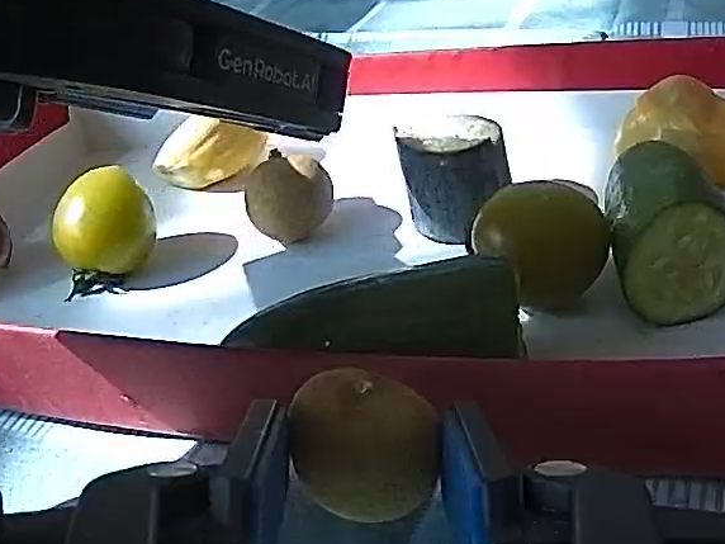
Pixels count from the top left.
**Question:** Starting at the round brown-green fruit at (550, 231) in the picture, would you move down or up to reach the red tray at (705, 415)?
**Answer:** Down.

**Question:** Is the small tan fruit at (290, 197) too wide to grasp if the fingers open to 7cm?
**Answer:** No.

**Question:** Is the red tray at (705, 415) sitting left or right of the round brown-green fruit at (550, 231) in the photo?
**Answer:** Right.

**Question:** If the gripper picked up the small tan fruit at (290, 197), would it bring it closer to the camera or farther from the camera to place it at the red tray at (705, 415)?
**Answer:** Closer.

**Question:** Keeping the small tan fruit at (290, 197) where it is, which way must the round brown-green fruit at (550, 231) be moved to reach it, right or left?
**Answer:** Left.

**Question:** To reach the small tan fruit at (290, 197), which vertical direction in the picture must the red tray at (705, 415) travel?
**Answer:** Up.

